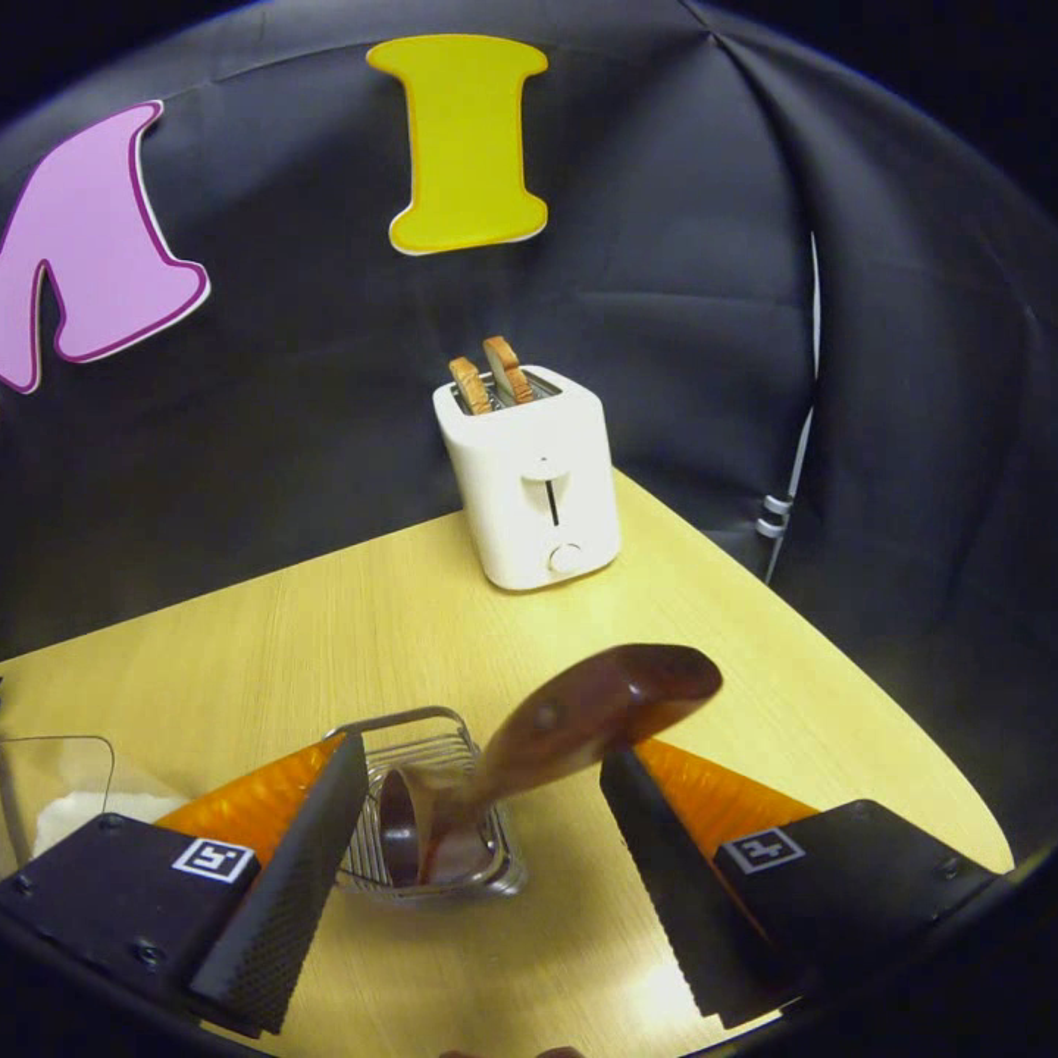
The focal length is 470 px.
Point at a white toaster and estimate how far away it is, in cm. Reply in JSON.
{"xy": [531, 457], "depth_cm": 31.3}
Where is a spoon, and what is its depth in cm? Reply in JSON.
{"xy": [576, 736], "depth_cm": 9.9}
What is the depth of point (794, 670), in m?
0.249
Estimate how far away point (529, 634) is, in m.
0.357
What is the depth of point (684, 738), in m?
0.240
